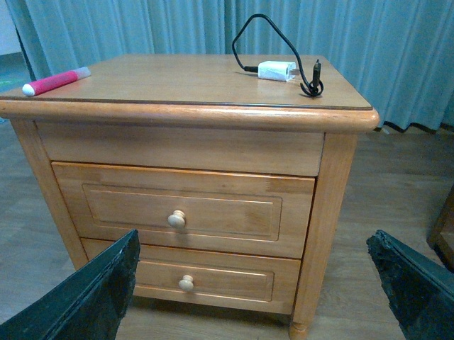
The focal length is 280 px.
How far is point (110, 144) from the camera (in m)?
0.368
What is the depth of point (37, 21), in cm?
130.9
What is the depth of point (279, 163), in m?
0.346
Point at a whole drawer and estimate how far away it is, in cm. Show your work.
Position in the image: (203, 149)
Endpoints: (43, 143), (320, 155)
Apparent span = sqrt((320 - 43)**2 + (155 - 143)**2) = 277 px
Real span ~ 36.7 cm
Distance = focal length * real span / apparent span = 280 * 36.7 / 277 = 37.1 cm
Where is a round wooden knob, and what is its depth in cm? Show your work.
Position in the image: (177, 219)
Endpoints: (167, 219), (185, 219)
Apparent span = 185 - 167 = 18 px
Real span ~ 2.5 cm
Distance = focal length * real span / apparent span = 280 * 2.5 / 18 = 38.9 cm
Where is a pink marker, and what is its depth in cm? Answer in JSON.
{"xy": [40, 86], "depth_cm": 36.1}
